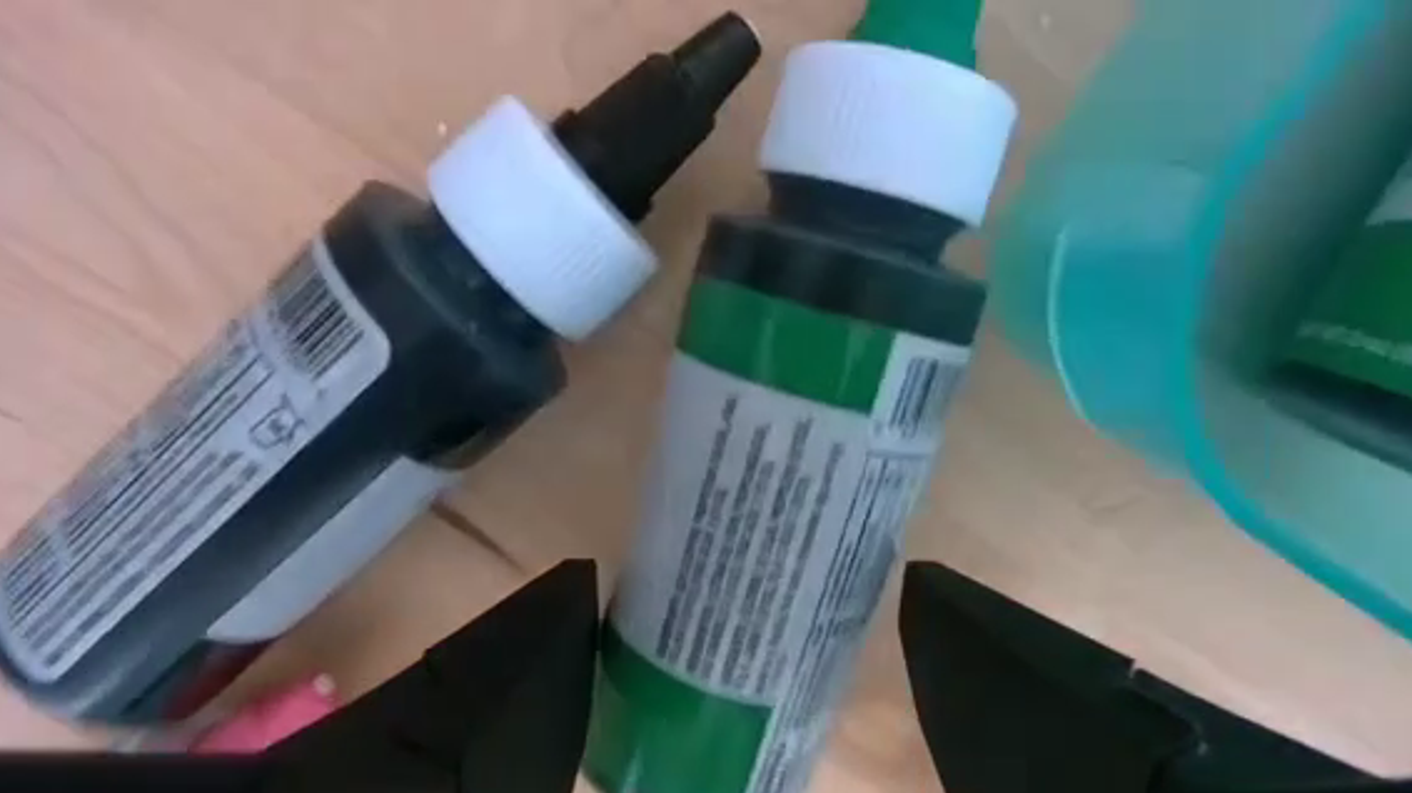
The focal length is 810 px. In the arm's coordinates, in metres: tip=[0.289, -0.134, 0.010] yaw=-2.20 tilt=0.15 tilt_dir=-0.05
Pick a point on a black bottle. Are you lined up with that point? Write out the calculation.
Black bottle: pixel (295, 475)
Where the gripper would land: (748, 598)
Gap right in the image ≈ -0.053 m
Gap up in the image ≈ 0.021 m
Image right, in the arm's axes = (cos(yaw), sin(yaw)) = (cos(-2.20), sin(-2.20)) = (-0.589, -0.808)
Image up, in the arm's axes = (-sin(yaw), cos(yaw)) = (0.808, -0.589)
Move = gap right * image right + gap up * image up = -0.053 * (-0.589, -0.808) + 0.021 * (0.808, -0.589) = (0.048, 0.030) m
Goal = tip + move = (0.289, -0.134) + (0.048, 0.030) = (0.337, -0.104) m
Distance to move = sqrt(0.048^2 + 0.030^2) = 0.057 m
Lined up (within 0.02 m)? 0.057 >= 0.02, so no
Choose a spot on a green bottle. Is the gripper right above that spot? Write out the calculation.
Green bottle: pixel (792, 522)
Where the gripper would land: (748, 598)
Gap right in the image ≈ 0.003 m
Gap up in the image ≈ 0.017 m
Image right, in the arm's axes = (cos(yaw), sin(yaw)) = (cos(-2.20), sin(-2.20)) = (-0.589, -0.808)
Image up, in the arm's axes = (-sin(yaw), cos(yaw)) = (0.808, -0.589)
Move = gap right * image right + gap up * image up = 0.003 * (-0.589, -0.808) + 0.017 * (0.808, -0.589) = (0.012, -0.012) m
Goal = tip + move = (0.289, -0.134) + (0.012, -0.012) = (0.301, -0.146) m
Distance to move = sqrt(0.012^2 + (-0.012)^2) = 0.017 m
Lined up (within 0.02 m)? 0.017 < 0.02, so yes
